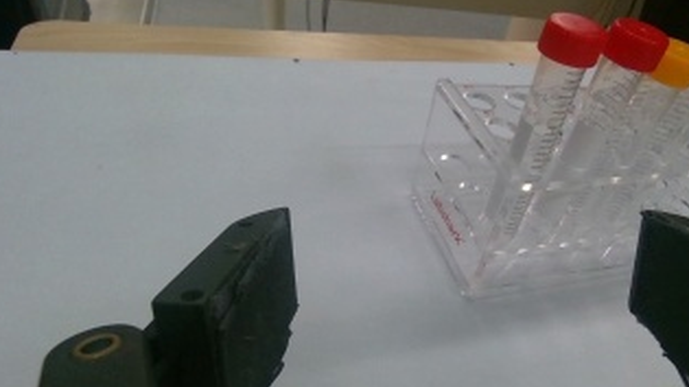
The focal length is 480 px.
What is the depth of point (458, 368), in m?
0.201
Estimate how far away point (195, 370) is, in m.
0.066
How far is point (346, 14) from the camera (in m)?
1.999
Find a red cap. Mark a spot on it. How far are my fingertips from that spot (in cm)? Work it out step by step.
Where the fingertips would meet: at (457, 240), depth ≈ 11.2 cm
Red cap: at (571, 40), depth ≈ 15.3 cm
Forward = object depth - fingertip depth = 15.3 - 11.2 = 4.1 cm
Right of the fingertips ≈ 4.1 cm
Down from the fingertips ≈ -6.4 cm
Straight-line distance = √(forward² + right² + down²) = √(4.1² + 4.1² + (-6.4)²) = 8.6 cm
